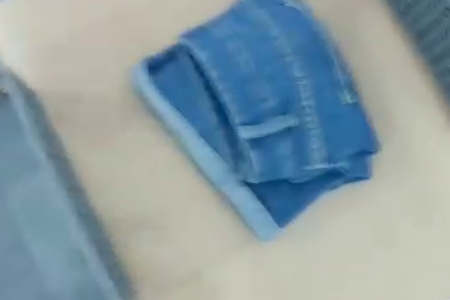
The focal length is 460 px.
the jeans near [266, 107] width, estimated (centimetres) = 18.7
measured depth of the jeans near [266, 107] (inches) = 16.9
